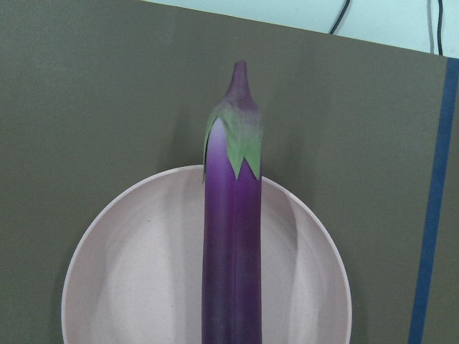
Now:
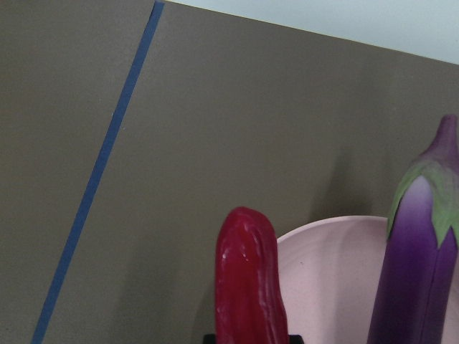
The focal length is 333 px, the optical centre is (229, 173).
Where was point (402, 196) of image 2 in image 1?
[208, 138]
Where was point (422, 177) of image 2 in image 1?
[218, 118]
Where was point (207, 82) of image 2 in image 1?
[46, 56]
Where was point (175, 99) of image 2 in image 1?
[14, 75]
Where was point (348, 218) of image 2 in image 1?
[180, 170]
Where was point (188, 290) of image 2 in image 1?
[43, 265]
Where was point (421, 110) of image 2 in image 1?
[246, 68]
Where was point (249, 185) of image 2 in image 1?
[96, 153]
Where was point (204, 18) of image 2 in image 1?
out of view
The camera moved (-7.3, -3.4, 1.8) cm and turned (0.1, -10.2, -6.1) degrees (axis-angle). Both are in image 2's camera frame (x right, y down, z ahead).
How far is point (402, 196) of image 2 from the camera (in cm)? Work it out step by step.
Same point in image 1: (208, 138)
Lens distortion: small
With the camera's turn undone = (208, 138) rotated by (-0.1, 10.2, 6.1) degrees = (271, 140)
Shift in x = 271 - 402 = -131 px
Pixels from centre = 271 - 229 = 42 px
Depth = (focal length × move right - pixels from centre × move ahead) / shift = (333 × (-7.3) - 42 × 1.8) / (-131) = (-2430.9 - 75.6) / (-131) = -2506.5 / (-131) = 19.1 cm
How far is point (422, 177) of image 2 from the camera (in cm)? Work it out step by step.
Same point in image 1: (218, 118)
Lens distortion: small
With the camera's turn undone = (218, 118) rotated by (-0.1, 10.2, 6.1) degrees = (283, 120)
Shift in x = 283 - 422 = -139 px
Pixels from centre = 283 - 229 = 54 px
Depth = (focal length × move right - pixels from centre × move ahead) / shift = (333 × (-7.3) - 54 × 1.8) / (-139) = (-2430.9 - 97.2) / (-139) = -2528.1 / (-139) = 18.2 cm
